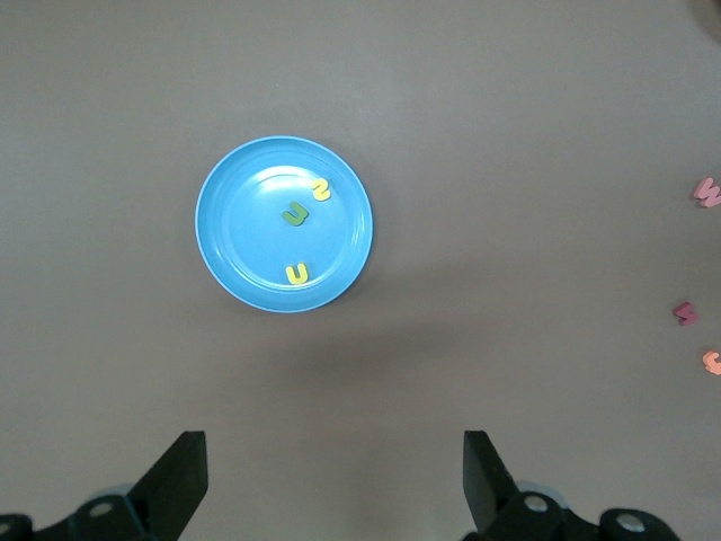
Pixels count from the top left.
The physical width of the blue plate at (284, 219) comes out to 7.7 in.
